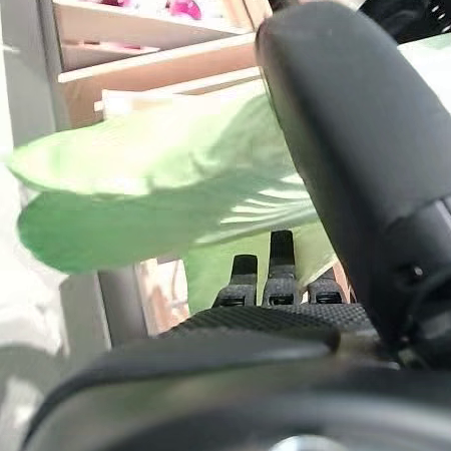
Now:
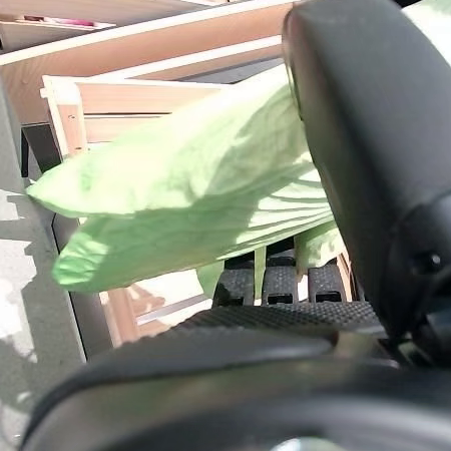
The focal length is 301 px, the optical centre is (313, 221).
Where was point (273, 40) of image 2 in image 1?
hidden
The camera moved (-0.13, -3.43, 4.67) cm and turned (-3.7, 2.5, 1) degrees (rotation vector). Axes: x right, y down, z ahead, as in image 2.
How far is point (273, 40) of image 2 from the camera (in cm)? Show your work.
In image 1: hidden, so can't triangulate
Depth: about 48.9 cm
